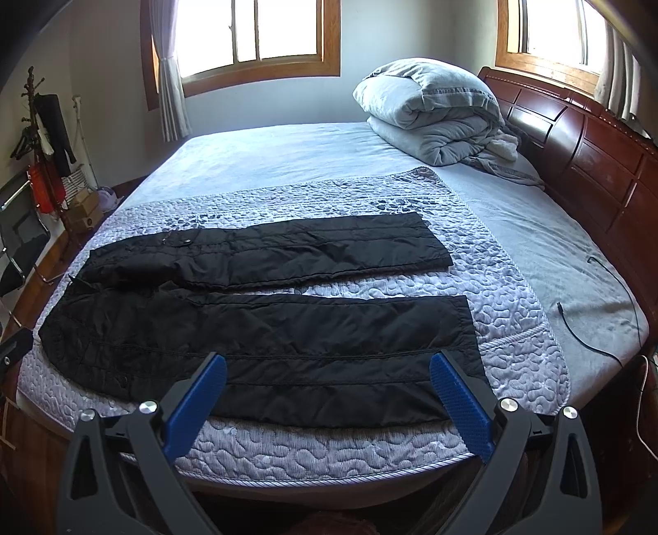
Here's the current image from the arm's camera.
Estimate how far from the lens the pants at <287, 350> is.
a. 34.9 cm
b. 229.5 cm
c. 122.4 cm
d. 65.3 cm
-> a
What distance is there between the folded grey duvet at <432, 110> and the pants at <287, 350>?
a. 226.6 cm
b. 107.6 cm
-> b
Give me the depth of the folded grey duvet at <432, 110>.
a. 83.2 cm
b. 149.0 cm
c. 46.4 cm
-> a
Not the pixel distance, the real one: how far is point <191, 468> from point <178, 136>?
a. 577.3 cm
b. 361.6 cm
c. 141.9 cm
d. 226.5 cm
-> d
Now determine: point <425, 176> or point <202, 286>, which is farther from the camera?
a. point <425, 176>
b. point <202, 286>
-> a
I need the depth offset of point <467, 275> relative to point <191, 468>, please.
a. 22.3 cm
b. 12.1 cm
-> a
